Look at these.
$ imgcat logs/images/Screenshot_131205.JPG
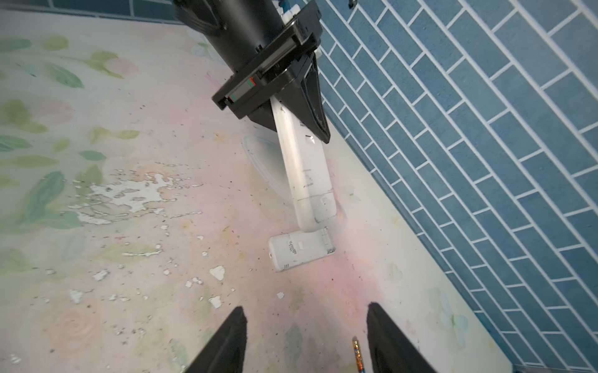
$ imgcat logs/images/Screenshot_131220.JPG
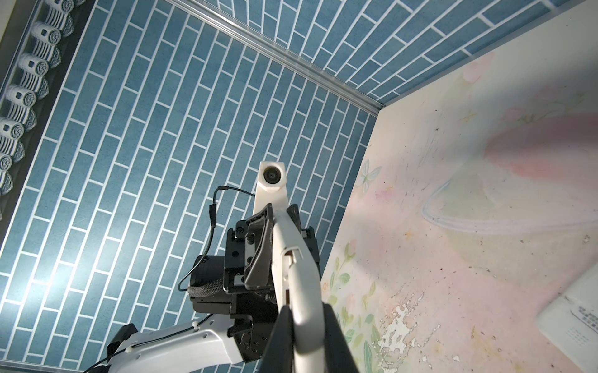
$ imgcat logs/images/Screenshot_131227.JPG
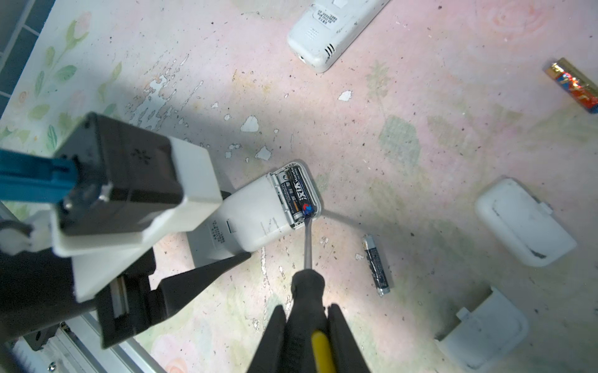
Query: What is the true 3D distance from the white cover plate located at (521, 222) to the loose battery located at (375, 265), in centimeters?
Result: About 10.0 centimeters.
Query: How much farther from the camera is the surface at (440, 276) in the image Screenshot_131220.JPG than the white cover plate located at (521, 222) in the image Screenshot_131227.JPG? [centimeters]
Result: 17.9 centimeters.
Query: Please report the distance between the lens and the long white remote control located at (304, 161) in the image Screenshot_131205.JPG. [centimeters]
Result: About 19.0 centimeters.
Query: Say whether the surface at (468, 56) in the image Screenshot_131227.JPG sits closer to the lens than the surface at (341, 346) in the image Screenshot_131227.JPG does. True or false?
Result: False.
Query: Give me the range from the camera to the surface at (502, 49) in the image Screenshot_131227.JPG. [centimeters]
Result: About 16.9 centimeters.
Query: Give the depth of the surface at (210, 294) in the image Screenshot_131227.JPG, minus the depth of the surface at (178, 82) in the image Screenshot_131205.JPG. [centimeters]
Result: -20.3 centimeters.
